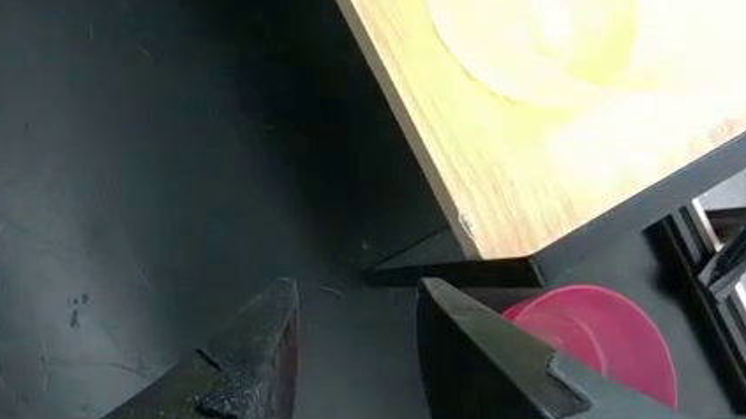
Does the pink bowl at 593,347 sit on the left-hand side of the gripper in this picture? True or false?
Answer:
False
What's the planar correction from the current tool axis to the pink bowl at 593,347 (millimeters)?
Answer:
169 right and 157 down
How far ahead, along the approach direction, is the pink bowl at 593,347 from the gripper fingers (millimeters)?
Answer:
225
